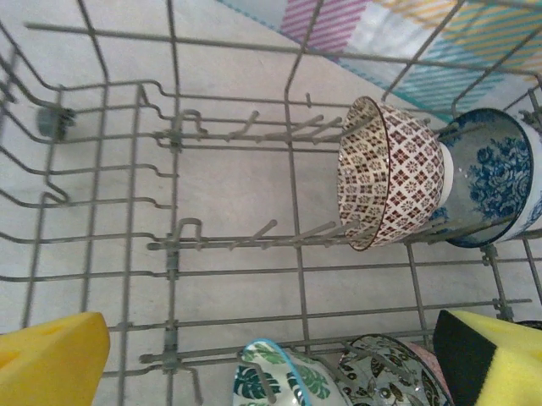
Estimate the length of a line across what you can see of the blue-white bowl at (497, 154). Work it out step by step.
Physical span: about 10.9 cm
Opposite edges: (486, 108), (486, 244)
Span in the image = 244 - 108 = 136 px
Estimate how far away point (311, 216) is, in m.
0.35
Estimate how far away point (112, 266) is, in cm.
29.4
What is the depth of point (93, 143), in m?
0.33
